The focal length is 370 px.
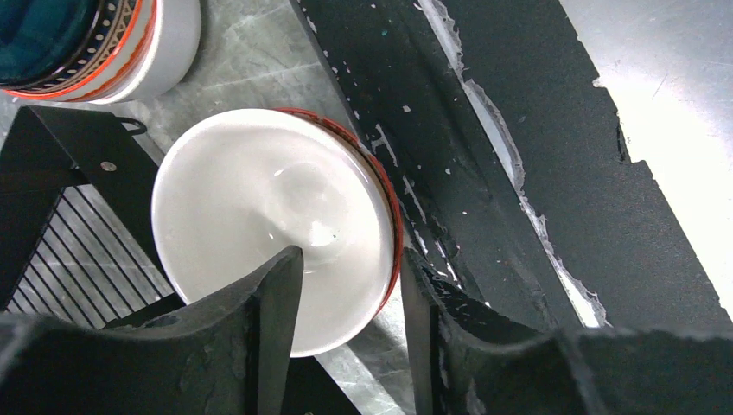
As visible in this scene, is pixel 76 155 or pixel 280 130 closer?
pixel 280 130

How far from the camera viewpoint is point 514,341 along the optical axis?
0.064m

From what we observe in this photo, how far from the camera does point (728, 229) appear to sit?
0.161 meters

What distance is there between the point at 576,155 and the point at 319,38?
0.505 feet

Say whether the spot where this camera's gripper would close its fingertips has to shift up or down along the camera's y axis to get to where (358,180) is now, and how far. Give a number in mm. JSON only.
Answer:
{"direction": "up", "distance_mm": 29}

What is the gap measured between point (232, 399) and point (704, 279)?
0.203 meters

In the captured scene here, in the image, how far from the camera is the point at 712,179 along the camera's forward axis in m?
0.160

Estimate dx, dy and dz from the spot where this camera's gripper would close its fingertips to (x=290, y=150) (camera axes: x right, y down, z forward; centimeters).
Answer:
(-3.0, -4.6, 3.3)

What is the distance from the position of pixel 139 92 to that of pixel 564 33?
230 millimetres

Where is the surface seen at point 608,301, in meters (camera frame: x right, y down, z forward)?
(0.120, 0.045, 0.182)

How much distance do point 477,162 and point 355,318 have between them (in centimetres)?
10.2

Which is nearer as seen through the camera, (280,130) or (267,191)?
(280,130)

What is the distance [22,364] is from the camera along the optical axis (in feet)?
0.106

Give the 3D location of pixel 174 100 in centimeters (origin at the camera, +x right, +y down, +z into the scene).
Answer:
(-13.8, -7.9, 26.8)

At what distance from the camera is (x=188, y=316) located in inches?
3.15

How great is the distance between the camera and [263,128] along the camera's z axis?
0.160 m

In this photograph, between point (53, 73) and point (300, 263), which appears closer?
point (300, 263)

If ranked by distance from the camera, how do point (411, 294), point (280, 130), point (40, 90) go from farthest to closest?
1. point (40, 90)
2. point (280, 130)
3. point (411, 294)

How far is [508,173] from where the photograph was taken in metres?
0.190

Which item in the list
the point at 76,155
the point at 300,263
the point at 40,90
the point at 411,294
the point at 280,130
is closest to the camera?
the point at 411,294

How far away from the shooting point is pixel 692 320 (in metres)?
0.171

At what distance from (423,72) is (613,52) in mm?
87

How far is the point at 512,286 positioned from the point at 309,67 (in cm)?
17.2

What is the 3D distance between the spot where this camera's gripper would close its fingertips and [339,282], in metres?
0.044

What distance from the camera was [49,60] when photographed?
0.541ft

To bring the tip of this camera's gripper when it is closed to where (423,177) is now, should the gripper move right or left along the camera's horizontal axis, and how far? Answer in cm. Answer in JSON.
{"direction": "right", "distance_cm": 3.9}

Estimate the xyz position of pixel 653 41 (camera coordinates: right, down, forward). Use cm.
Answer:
(12.4, -7.3, 16.0)
